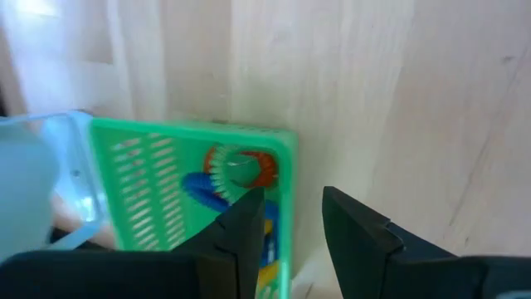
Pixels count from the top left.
Which way, and how far, should the hand shift sideways to be centered on the green basket @ (150, 178)? A rough figure will do.
9 centimeters left
Compute the depth of the green basket @ (150, 178) in camera coordinates. A rough figure will do.
18 centimeters
